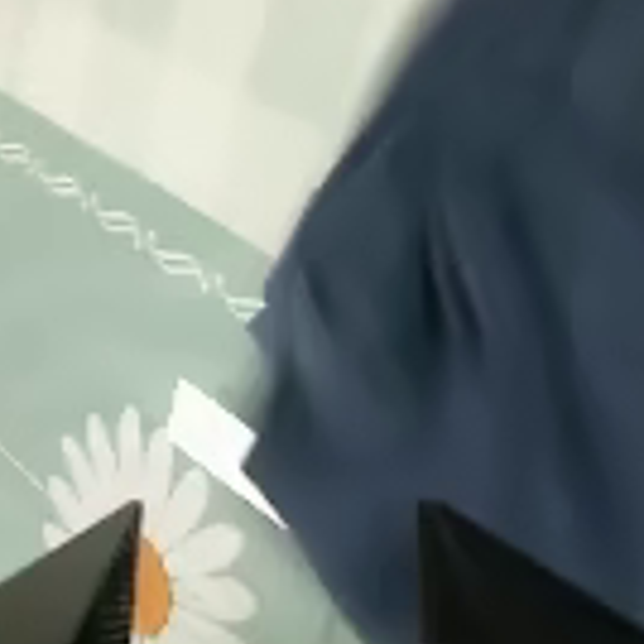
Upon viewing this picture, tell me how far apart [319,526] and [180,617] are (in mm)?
85

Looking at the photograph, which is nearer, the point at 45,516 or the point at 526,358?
the point at 526,358

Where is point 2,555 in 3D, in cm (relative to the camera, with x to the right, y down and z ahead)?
(-13.8, 10.1, 46.9)

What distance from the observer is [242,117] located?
32.9cm

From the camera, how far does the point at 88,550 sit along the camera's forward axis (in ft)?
0.547

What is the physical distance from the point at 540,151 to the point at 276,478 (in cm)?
13.5

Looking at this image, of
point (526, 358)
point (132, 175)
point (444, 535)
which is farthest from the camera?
point (132, 175)

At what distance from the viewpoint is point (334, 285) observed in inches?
12.22

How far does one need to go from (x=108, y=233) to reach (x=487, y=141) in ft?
0.542

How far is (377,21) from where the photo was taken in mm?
288

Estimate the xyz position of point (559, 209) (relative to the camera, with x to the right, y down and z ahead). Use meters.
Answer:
(0.055, -0.026, 0.258)

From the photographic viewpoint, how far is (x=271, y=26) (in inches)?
12.45

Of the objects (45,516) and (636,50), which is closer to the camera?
(636,50)

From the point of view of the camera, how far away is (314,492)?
0.328 metres

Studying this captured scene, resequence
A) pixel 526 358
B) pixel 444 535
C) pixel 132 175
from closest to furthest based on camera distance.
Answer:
pixel 444 535, pixel 526 358, pixel 132 175

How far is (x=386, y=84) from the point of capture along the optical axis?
28.8 centimetres

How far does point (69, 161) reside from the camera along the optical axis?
399 mm

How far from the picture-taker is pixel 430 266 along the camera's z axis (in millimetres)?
288

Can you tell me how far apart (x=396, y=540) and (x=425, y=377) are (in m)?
0.049

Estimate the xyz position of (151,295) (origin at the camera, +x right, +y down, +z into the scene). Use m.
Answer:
(-0.058, -0.009, 0.372)

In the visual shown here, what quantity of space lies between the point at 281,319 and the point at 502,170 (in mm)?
90

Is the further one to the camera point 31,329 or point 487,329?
point 31,329

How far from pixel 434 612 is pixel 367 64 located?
0.520ft
